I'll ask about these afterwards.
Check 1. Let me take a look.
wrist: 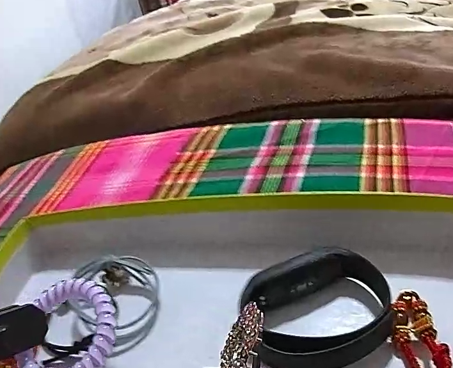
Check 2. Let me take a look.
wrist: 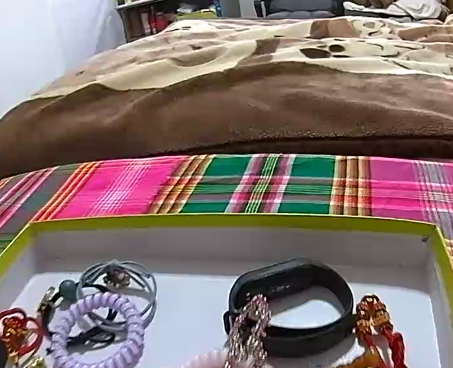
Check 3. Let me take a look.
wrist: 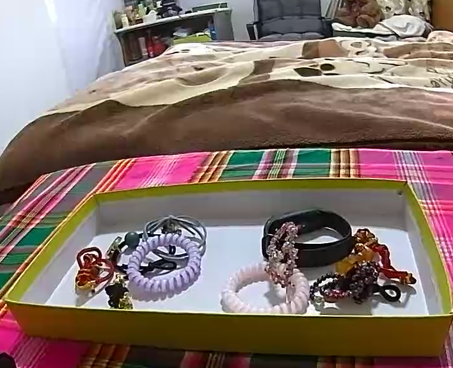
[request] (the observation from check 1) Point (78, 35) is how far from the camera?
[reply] 1980 mm
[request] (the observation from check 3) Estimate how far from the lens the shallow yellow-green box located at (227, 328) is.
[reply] 197 mm
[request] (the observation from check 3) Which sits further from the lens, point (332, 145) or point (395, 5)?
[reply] Point (395, 5)
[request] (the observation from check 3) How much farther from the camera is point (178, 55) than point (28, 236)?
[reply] 1154 mm
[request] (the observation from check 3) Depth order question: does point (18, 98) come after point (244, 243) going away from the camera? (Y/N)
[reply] Y
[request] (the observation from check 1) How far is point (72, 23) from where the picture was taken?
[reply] 1931 mm
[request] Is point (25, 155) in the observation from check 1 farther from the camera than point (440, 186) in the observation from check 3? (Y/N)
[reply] Y
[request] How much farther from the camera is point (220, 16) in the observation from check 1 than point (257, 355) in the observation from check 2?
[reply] 816 mm
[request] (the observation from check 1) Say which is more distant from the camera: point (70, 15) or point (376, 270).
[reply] Point (70, 15)
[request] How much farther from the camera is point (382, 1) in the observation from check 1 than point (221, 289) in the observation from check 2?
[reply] 665 mm
